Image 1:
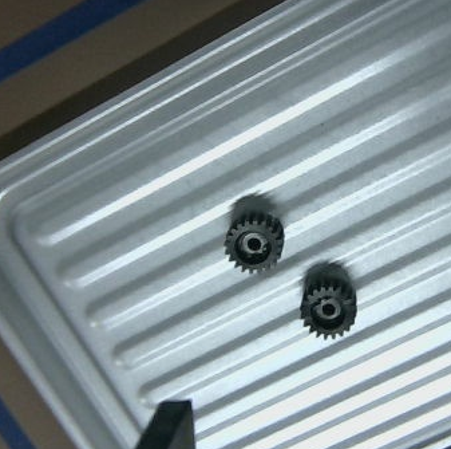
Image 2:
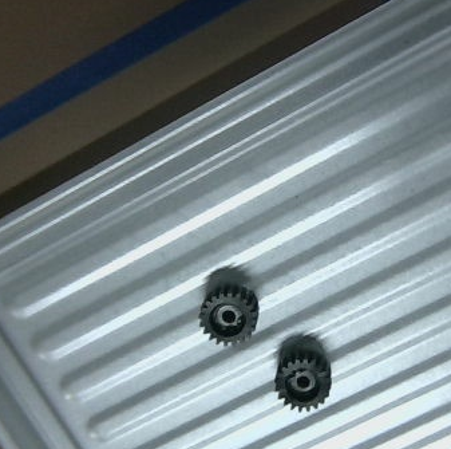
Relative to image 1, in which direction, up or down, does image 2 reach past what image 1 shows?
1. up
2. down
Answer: 1. up
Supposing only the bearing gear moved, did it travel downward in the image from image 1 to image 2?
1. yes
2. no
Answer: 1. yes
